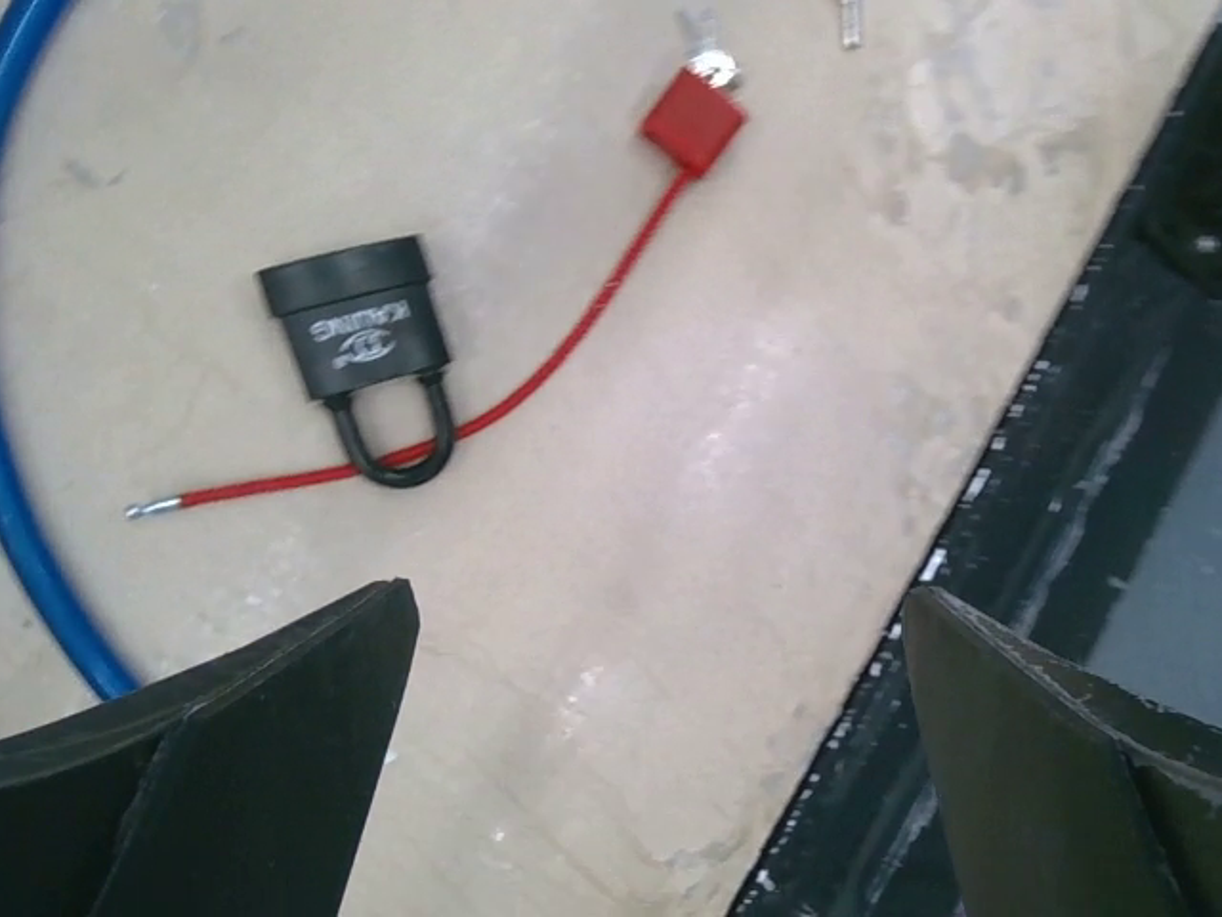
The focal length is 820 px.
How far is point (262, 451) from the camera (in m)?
0.303
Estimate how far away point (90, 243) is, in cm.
28.1
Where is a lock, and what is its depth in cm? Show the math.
Position in the image: (346, 297)
Edges: (338, 252), (397, 487)
Span in the image = √((397 − 338)² + (487 − 252)²) = 242 px
True span ≈ 8.6 cm
Distance = focal length × true span ÷ span in the image = 820 × 8.6 ÷ 242 = 29.1 cm
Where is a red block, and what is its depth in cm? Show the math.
Position in the image: (695, 119)
Edges: (661, 99), (724, 146)
Span in the image = √((724 − 661)² + (146 − 99)²) = 79 px
True span ≈ 3.1 cm
Distance = focal length × true span ÷ span in the image = 820 × 3.1 ÷ 79 = 32.2 cm
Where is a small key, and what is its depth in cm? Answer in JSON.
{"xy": [713, 65], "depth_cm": 34.6}
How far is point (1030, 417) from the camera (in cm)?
41.1
